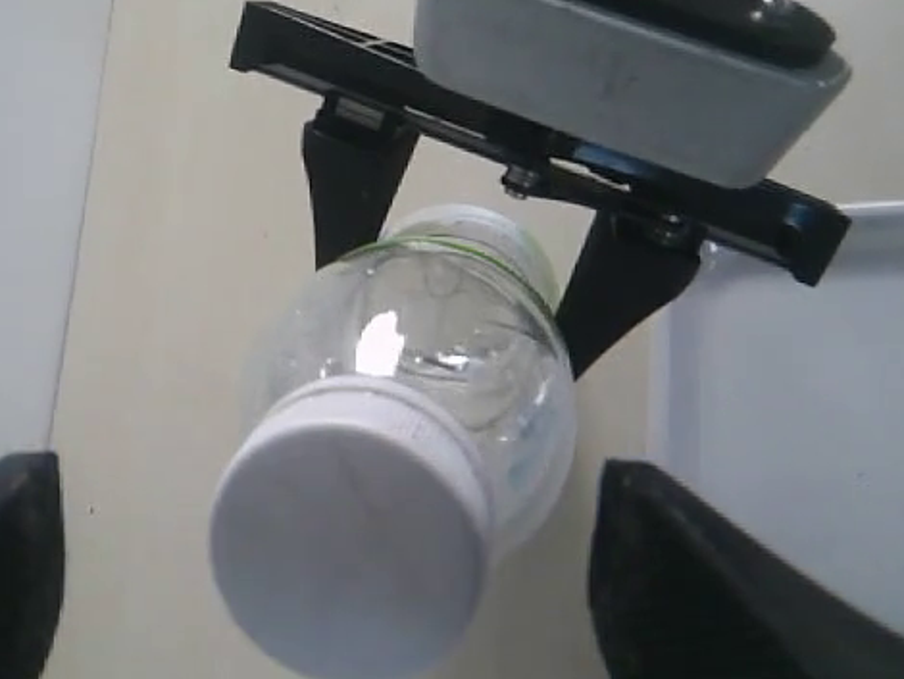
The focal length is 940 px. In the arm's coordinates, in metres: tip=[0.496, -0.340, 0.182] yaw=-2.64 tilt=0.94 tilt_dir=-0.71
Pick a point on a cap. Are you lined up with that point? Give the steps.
Cap: at (351, 558)
Where the gripper would land if lowered straight down: (340, 527)
Error right in the image ≈ 0.001 m
Error up in the image ≈ -0.004 m
Image right, in the arm's axes = (cos(yaw), sin(yaw)) = (cos(-2.64), sin(-2.64)) = (-0.877, -0.481)
Image up, in the arm's axes = (-sin(yaw), cos(yaw)) = (0.481, -0.877)
Move = error right · image right + error up · image up = 0.001 · (-0.877, -0.481) + (-0.004) · (0.481, -0.877) = (-0.003, 0.003) m
Goal = tip + move = (0.496, -0.340) + (-0.003, 0.003) = (0.493, -0.337) m
Length of the move = √((-0.003)² + 0.003²) = 0.004 m
Lined up (within 0.02 m)? 0.004 < 0.02, so yes
